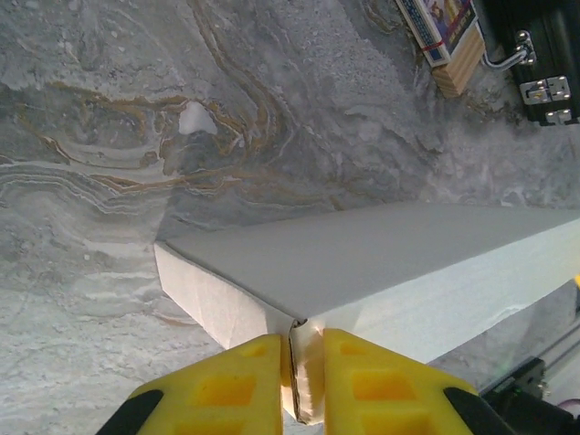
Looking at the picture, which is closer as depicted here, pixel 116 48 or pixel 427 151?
pixel 116 48

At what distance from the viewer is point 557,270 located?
0.177m

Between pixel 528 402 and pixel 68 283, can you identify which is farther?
pixel 528 402

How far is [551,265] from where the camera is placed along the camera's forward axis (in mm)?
171

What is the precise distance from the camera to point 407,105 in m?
0.290

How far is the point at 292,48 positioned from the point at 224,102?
0.060m

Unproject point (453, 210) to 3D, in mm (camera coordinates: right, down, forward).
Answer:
(104, -4, 225)

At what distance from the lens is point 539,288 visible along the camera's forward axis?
16.9 centimetres

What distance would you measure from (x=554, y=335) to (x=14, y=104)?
2.180ft

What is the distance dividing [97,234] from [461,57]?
0.306 meters

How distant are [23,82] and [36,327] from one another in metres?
0.109

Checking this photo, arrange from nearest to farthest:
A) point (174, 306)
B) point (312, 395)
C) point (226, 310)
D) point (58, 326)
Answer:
point (312, 395)
point (226, 310)
point (58, 326)
point (174, 306)

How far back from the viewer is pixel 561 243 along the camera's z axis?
17.3 centimetres

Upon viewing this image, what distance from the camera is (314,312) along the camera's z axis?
0.309 feet

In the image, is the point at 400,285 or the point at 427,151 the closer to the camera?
the point at 400,285

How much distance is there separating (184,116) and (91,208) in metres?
0.066

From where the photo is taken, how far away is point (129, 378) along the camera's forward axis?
7.51 inches

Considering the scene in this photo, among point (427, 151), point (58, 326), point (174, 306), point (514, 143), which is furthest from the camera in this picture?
point (514, 143)

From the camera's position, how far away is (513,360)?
0.449 meters

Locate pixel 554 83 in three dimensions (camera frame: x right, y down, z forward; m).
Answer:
(0.257, -0.130, 0.340)

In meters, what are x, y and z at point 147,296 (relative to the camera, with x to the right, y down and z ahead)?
(-0.076, 0.042, 0.192)

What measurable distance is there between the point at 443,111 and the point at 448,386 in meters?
0.303

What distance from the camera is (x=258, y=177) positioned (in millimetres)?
221
